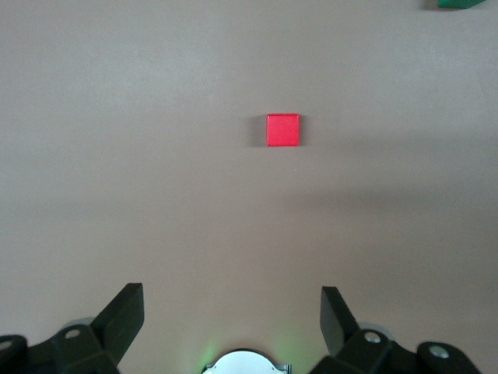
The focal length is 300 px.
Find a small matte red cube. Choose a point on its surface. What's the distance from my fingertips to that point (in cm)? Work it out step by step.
Where the fingertips would meet: pixel (232, 304), depth ≈ 16.4 cm
Small matte red cube: pixel (282, 126), depth ≈ 47.3 cm
Forward = object depth − fingertip depth = 47.3 − 16.4 = 30.9 cm
Right of the fingertips ≈ 6.0 cm
Down from the fingertips ≈ -16.2 cm
Total distance = √(forward² + right² + down²) = √(30.9² + 6.0² + (-16.2)²) = 35.4 cm
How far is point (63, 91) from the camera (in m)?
0.52
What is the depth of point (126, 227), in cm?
58.8
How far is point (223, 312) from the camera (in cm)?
62.7
